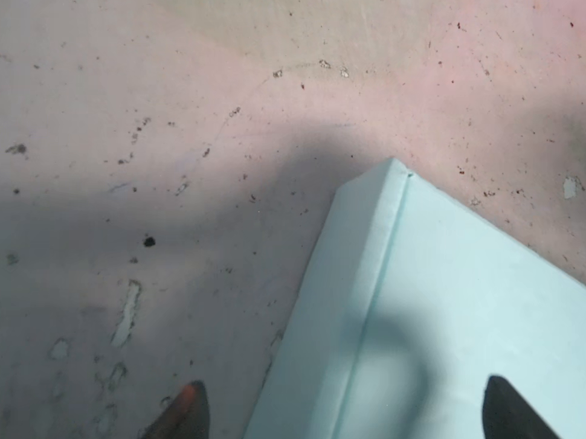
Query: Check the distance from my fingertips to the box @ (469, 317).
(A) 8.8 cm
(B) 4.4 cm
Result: B
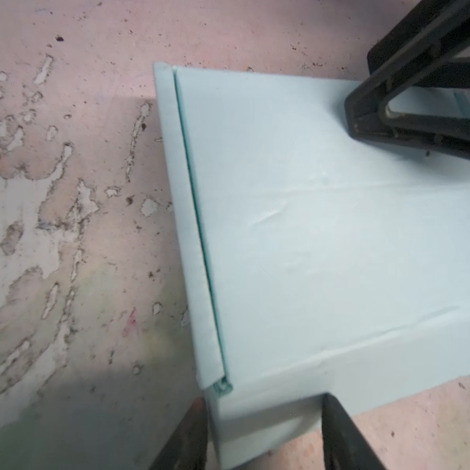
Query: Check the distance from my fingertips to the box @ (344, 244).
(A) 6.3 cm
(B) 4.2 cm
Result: A
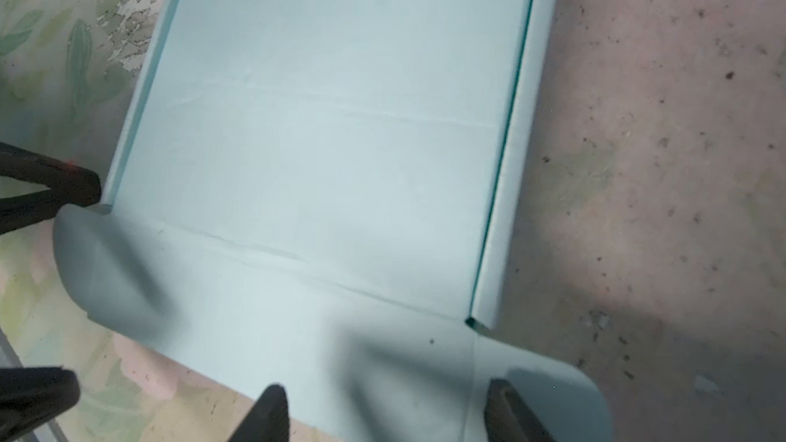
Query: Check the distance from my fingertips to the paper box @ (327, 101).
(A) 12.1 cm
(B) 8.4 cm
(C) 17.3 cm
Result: B
